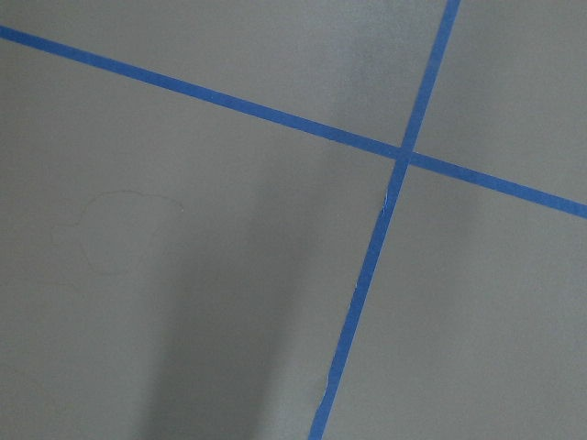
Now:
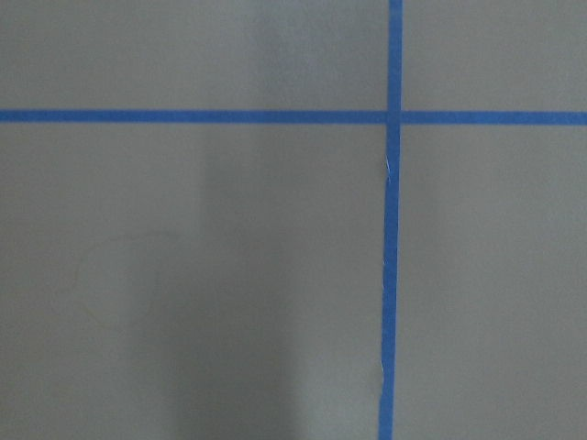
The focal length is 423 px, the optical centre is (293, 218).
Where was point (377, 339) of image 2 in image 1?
[330, 353]
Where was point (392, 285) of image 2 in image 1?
[358, 307]
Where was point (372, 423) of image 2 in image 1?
[303, 429]
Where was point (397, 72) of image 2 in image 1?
[419, 117]
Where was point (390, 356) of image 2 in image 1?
[337, 371]
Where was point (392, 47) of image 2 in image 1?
[421, 93]
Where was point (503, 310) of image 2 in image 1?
[453, 360]
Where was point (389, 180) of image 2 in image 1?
[384, 210]
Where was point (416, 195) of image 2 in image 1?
[404, 232]
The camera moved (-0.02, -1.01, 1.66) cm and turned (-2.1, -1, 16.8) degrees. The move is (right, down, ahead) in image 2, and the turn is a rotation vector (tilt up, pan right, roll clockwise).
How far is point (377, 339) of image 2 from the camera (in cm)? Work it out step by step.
Match in image 1: (330, 353)
Lens distortion: small
Without the rotation = (330, 353) rotated by (2.1, 1, -16.8) degrees = (372, 319)
Disparity in y = 319 − 339 = -20 px
Pixels from centre = 319 − 218 = 101 px
Depth = (focal length × move down − pixels from centre × move ahead) ÷ disparity = (423 × (-1.01) − 101 × 1.66) ÷ (-20) = (-427.23 − 167.66) ÷ (-20) = -594.89 ÷ (-20) = 29.7 cm
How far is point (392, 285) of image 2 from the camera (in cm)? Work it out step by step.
Match in image 1: (358, 307)
Lens distortion: small
Without the rotation = (358, 307) rotated by (2.1, 1, -16.8) degrees = (386, 268)
Disparity in y = 268 − 285 = -17 px
Pixels from centre = 268 − 218 = 50 px
Depth = (focal length × move down − pixels from centre × move ahead) ÷ disparity = (423 × (-1.01) − 50 × 1.66) ÷ (-17) = (-427.23 − 83) ÷ (-17) = -510.23 ÷ (-17) = 30.0 cm
